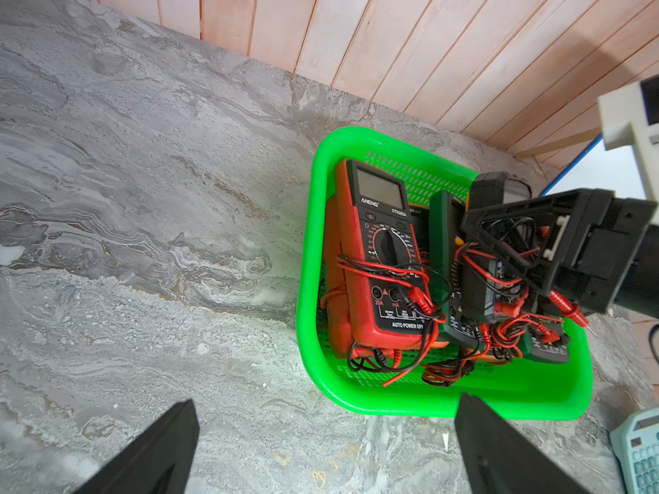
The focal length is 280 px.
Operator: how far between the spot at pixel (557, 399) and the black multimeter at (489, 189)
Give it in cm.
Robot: About 24.4cm apart.
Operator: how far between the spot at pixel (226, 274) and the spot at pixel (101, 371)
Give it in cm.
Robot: About 12.8cm apart.
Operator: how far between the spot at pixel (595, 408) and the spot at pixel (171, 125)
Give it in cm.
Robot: About 75.0cm apart.
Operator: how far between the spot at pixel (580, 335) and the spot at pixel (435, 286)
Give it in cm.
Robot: About 21.0cm apart.
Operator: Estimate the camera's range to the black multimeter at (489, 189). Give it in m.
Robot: The depth is 0.256m.
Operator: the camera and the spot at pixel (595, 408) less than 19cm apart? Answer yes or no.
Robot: no
